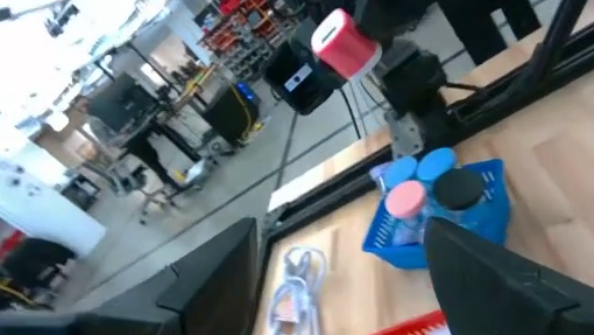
(1) Please report the distance between the lens and the point at [513, 26]. Answer in m.
Solution: 0.767 meters
(2) I need to know if the point at [426, 85] is closer than 0.28 meters to the camera.
Solution: no
(3) I need to know which of the point at [478, 131] and the point at [23, 44] is farther from the camera.
Solution: the point at [23, 44]
(4) Tell me how far into the scene the point at [457, 109] sits, measured from the camera. Answer in m.
Solution: 0.563 meters
(5) Distance of the point at [83, 149] from the lens? Answer in m.
Solution: 5.086 meters
(6) How far is the point at [63, 284] from where the picture was taken? Answer in m.
Solution: 5.373 meters
